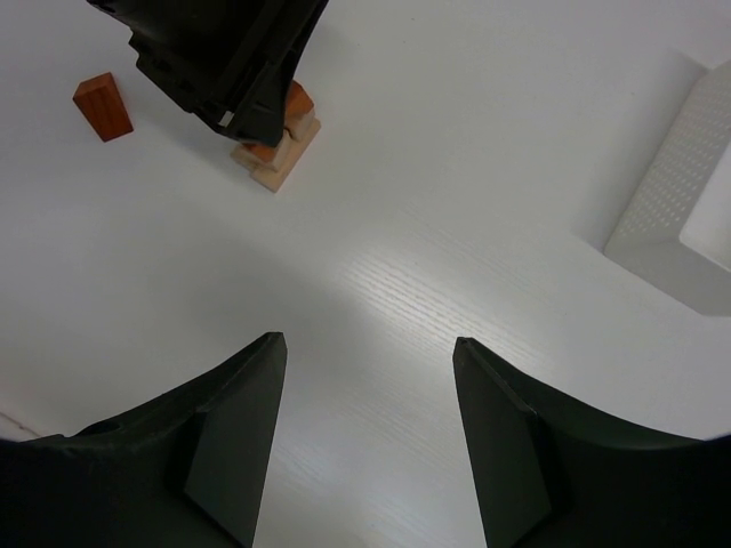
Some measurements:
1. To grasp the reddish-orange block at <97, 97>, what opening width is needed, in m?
Roughly 0.033 metres.
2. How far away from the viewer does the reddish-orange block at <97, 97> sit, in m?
Roughly 0.376 metres.
